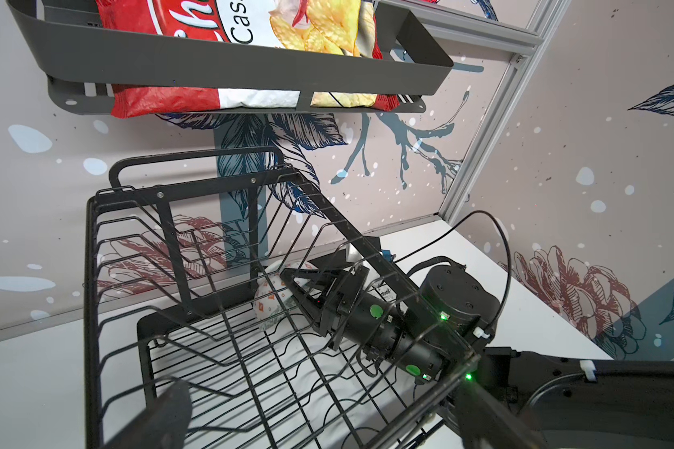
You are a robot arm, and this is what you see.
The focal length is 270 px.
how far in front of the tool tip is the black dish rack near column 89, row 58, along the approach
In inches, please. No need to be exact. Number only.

6

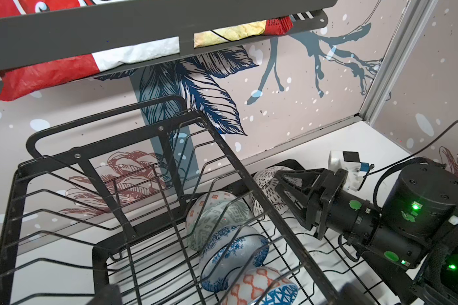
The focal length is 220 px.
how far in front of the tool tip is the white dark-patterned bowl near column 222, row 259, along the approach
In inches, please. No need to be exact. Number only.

7

